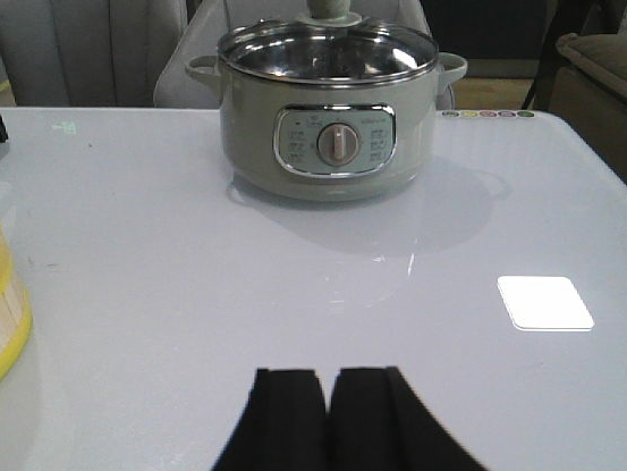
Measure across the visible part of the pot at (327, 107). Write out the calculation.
True span ≈ 17.8 cm
Edge pixels: (325, 26), (329, 200)
Apparent span = √((329 − 325)² + (200 − 26)²) = 174 px
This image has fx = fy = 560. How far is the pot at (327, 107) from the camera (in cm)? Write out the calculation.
Depth = focal length × true span ÷ apparent span = 560 × 17.8 ÷ 174 = 57.3 cm
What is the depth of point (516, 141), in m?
0.760
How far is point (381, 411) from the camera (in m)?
0.101
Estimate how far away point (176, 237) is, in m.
0.558
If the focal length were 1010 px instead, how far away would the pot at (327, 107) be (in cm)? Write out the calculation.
Depth = focal length × true span ÷ apparent span = 1010 × 17.8 ÷ 174 = 103.3 cm
